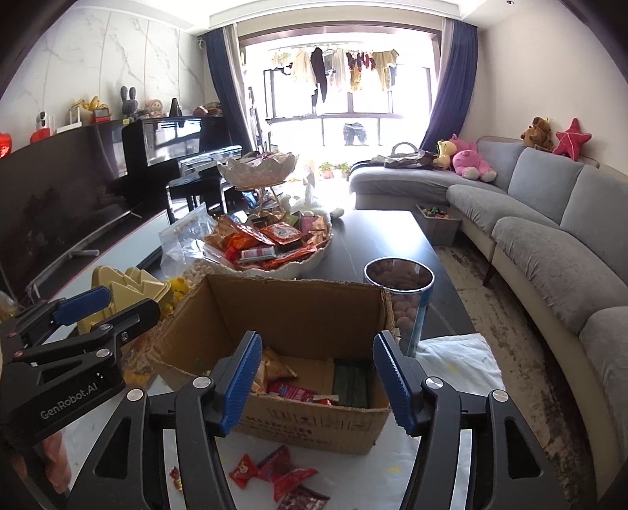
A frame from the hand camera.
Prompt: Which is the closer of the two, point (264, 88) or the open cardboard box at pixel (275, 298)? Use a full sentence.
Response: Between the open cardboard box at pixel (275, 298) and point (264, 88), the nearer to the camera turns out to be the open cardboard box at pixel (275, 298).

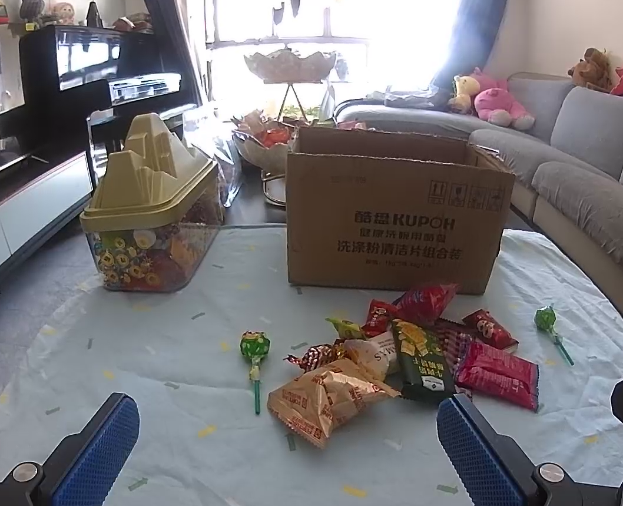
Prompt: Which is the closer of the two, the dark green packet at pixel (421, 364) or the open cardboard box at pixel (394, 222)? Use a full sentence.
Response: Between the open cardboard box at pixel (394, 222) and the dark green packet at pixel (421, 364), the nearer to the camera turns out to be the dark green packet.

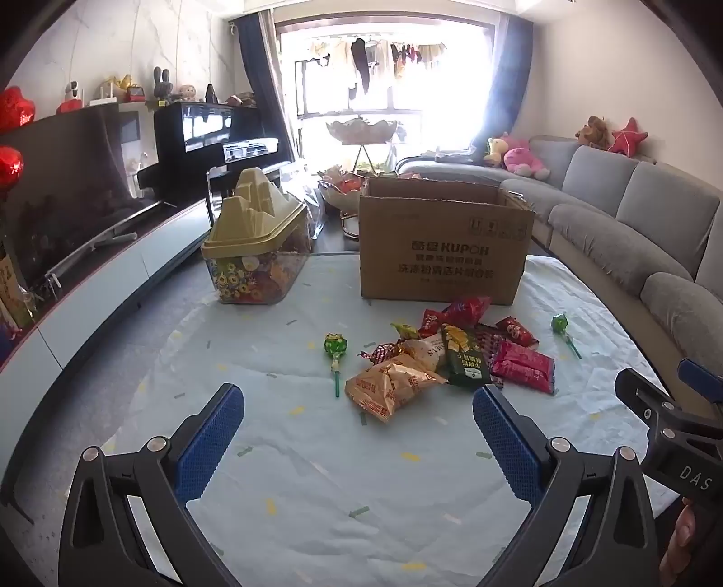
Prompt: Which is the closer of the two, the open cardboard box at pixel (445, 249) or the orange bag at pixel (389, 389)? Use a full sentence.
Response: Between the orange bag at pixel (389, 389) and the open cardboard box at pixel (445, 249), the nearer to the camera turns out to be the orange bag.

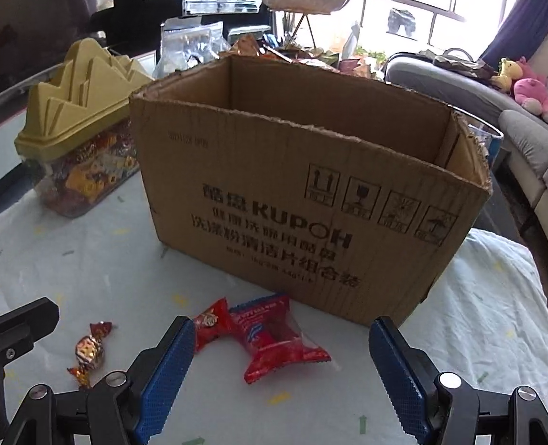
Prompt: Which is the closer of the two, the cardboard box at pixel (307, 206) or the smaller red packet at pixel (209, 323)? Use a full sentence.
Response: Between the smaller red packet at pixel (209, 323) and the cardboard box at pixel (307, 206), the nearer to the camera turns out to be the cardboard box.

